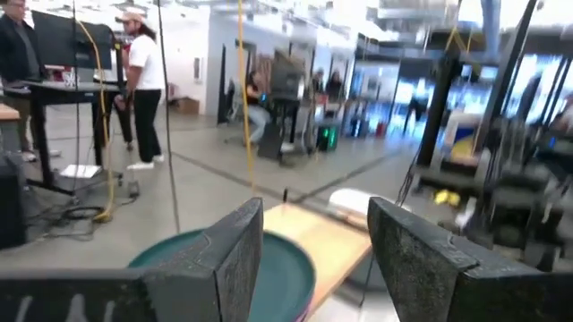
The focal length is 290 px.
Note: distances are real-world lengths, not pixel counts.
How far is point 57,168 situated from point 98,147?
16.75 inches

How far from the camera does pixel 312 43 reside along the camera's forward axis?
5.427 meters

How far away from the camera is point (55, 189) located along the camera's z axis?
244.2cm

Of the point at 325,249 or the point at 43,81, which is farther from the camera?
the point at 43,81

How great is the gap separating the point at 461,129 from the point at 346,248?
89.1 centimetres

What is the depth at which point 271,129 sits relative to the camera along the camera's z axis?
4.257 metres

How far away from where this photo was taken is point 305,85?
13.795 feet

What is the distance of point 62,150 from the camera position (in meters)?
3.205

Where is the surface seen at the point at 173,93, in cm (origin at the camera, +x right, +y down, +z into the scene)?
(-250.0, -152.2, 624.1)

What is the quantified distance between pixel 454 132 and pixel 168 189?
266.8 centimetres

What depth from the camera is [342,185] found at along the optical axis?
11.913 ft

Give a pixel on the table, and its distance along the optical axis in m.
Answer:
(309,234), 0.495 m

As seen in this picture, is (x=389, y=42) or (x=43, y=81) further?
(x=389, y=42)

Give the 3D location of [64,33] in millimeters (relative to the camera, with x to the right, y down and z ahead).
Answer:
(-1689, -983, 2159)

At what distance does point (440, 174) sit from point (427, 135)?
0.150 m

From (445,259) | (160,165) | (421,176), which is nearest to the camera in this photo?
(445,259)

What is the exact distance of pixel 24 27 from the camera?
2152mm

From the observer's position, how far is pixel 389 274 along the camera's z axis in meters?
0.087
